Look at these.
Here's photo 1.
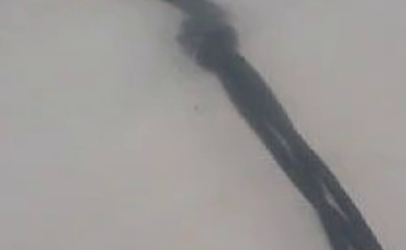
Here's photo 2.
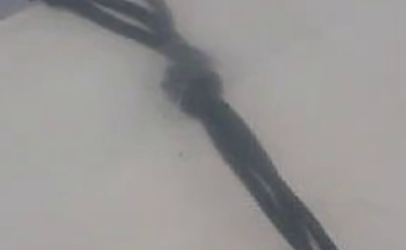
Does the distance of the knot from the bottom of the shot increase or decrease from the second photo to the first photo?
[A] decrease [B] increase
B
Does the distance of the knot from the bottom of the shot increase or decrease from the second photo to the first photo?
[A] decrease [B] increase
B
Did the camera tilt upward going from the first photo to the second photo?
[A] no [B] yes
B
